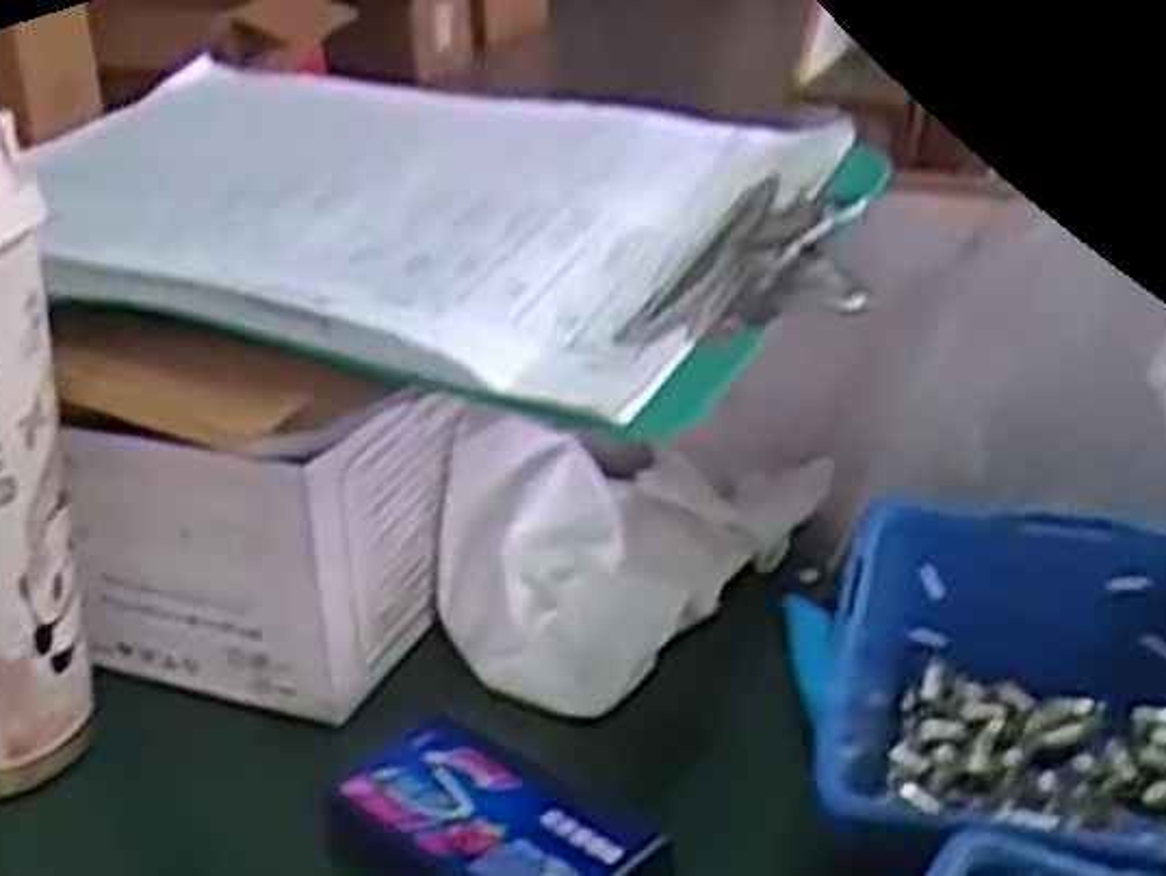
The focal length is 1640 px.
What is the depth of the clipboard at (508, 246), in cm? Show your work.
Edge pixels: (46, 213), (867, 289)
True size ≈ 27.8 cm
Size in pixels = √((867 - 46)² + (289 - 213)²) = 825 px
Distance = focal length · true size / size in pixels = 1640 · 27.8 / 825 = 55.3 cm
